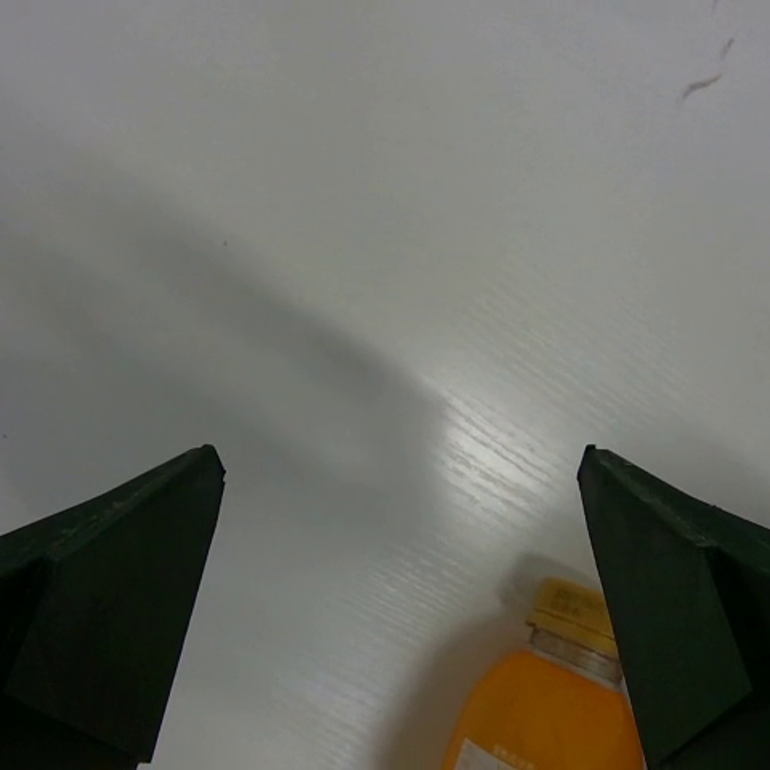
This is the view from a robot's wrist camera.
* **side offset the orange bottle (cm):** 4.9 right
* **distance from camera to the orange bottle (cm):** 21.1
